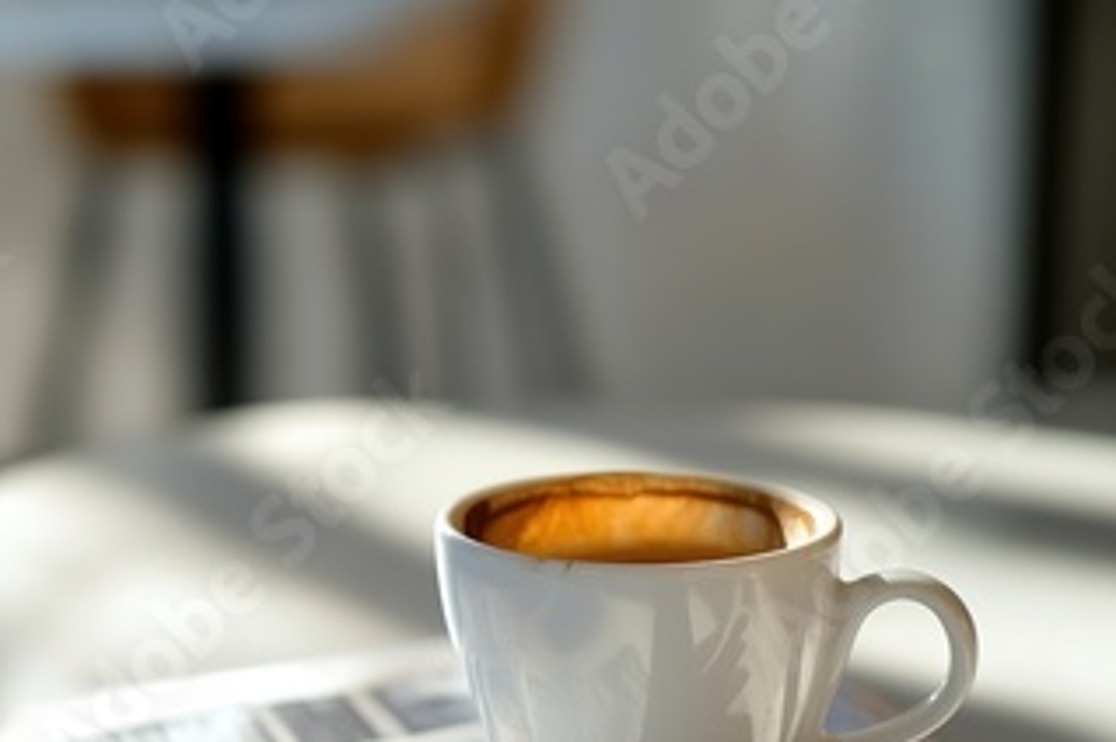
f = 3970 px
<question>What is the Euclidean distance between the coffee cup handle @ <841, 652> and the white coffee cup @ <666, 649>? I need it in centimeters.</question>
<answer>About 4.9 cm</answer>
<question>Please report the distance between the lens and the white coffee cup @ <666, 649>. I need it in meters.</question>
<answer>About 0.814 m</answer>
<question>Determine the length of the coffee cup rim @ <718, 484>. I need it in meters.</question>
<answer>About 0.084 m</answer>
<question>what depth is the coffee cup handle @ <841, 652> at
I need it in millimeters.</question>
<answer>About 843 mm</answer>
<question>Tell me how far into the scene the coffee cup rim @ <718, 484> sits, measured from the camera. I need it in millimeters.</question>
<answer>About 879 mm</answer>
